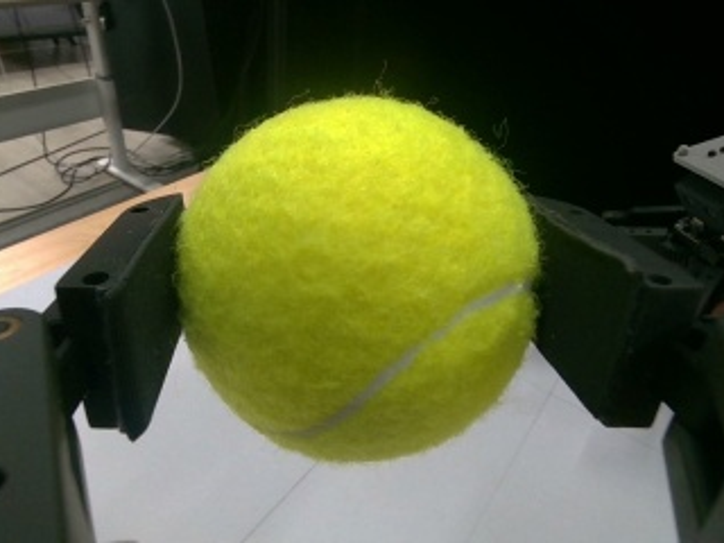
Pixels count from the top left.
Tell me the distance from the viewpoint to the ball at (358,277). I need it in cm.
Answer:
7.7 cm.
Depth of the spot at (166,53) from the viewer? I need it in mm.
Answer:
1831 mm.
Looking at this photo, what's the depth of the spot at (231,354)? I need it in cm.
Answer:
8.7 cm.
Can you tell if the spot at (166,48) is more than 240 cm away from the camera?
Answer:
Nope.
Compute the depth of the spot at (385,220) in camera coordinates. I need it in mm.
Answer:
78 mm.
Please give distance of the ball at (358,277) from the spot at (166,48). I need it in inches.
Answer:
82.0 in.
